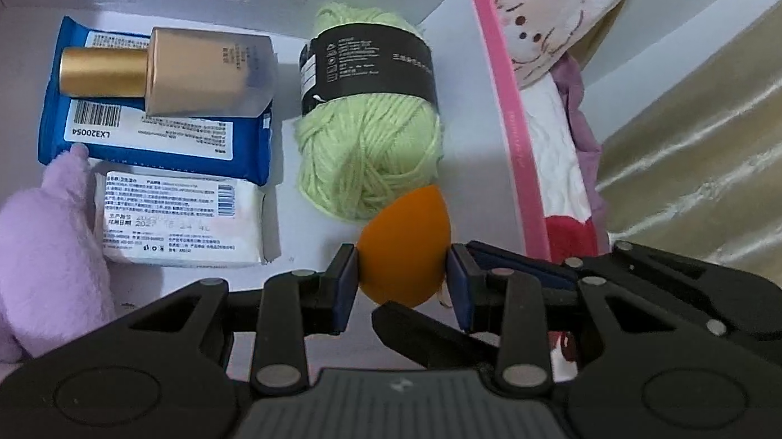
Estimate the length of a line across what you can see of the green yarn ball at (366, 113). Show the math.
Physical size: about 7.1 cm
Edge pixels: (301, 110), (440, 118)
Size in the image = sqrt((440 - 301)^2 + (118 - 110)^2) = 139 px
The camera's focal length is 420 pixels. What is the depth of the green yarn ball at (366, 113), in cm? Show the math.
Distance = focal length * physical size / size in the image = 420 * 7.1 / 139 = 21.5 cm
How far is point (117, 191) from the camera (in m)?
0.16
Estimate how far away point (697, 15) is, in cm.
64.8
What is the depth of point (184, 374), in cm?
5.7
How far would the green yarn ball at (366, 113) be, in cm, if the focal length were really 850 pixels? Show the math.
Distance = focal length * physical size / size in the image = 850 * 7.1 / 139 = 43.4 cm
